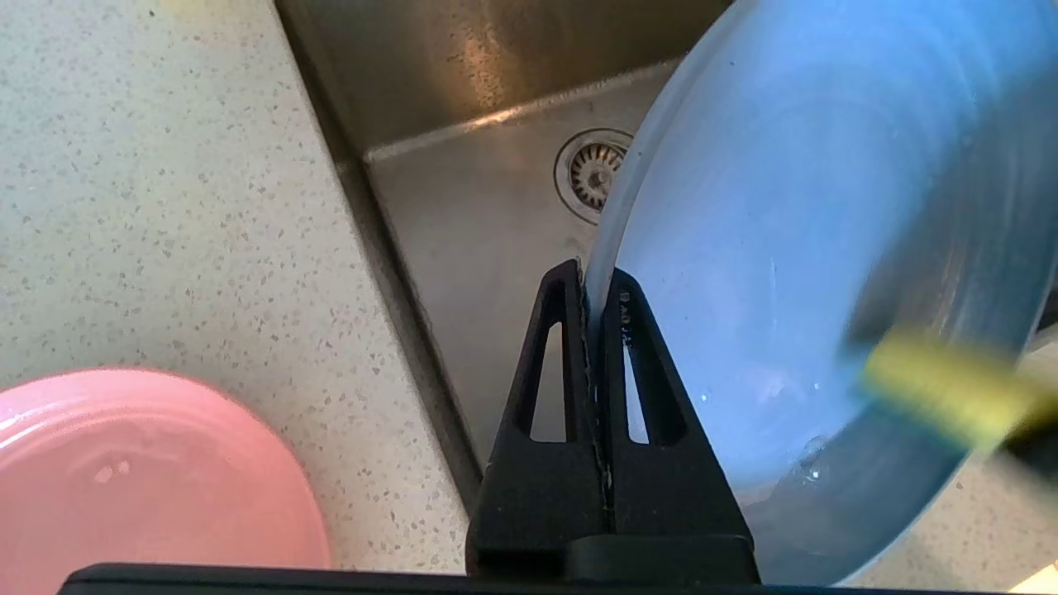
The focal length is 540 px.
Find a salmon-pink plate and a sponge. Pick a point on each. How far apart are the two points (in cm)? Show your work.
Salmon-pink plate: at (150, 479), depth: about 24.9 cm
Sponge: at (942, 388), depth: about 19.6 cm
Difference across the image: about 33.3 cm
Depth difference = 24.9 - 19.6 = 5.3 cm
Total distance = sqrt(difference across the image^2 + depth difference^2) = sqrt(33.3^2 + 5.3^2) = 33.7 cm
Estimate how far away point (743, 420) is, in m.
0.180
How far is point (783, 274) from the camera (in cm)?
16.7
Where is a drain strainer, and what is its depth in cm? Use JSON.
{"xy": [591, 168], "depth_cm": 59.1}
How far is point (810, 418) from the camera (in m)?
0.196
